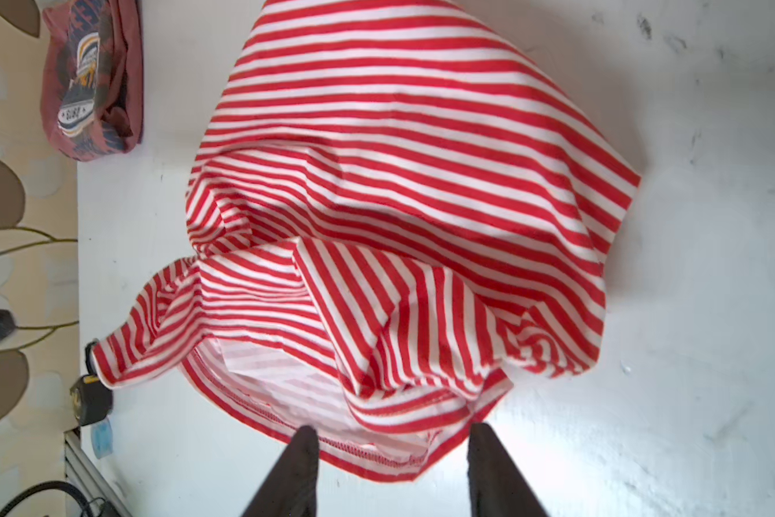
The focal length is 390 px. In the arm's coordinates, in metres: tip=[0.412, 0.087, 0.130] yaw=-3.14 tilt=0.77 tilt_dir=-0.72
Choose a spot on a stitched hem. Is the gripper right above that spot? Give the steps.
Stitched hem: pixel (234, 402)
Where the gripper would land: (492, 365)
Offset right in the image ~ -0.224 m
Offset up in the image ~ -0.079 m
Image right, in the arm's axes = (cos(yaw), sin(yaw)) = (cos(-3.14), sin(-3.14)) = (-1.000, -0.002)
Image up, in the arm's axes = (-sin(yaw), cos(yaw)) = (0.002, -1.000)
Move = offset right * image right + offset up * image up = -0.224 * (-1.000, -0.002) + (-0.079) * (0.002, -1.000) = (0.224, 0.079) m
Target = tip + move = (0.412, 0.087) + (0.224, 0.079) = (0.636, 0.166) m
Distance to move = sqrt(0.224**2 + 0.079**2) = 0.238 m
Lined up (within 0.02 m)? 0.238 >= 0.02, so no
